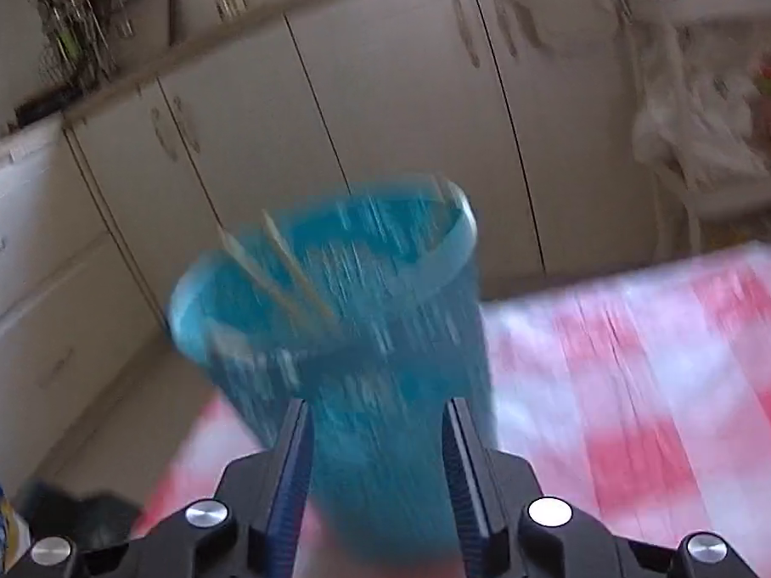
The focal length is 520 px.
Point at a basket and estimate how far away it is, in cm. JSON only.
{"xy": [386, 258], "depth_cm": 27.0}
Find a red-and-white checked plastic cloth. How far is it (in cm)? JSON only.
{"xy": [712, 392], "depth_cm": 26.2}
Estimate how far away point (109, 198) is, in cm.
133.9
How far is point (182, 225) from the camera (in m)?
1.313
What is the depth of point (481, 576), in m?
0.070
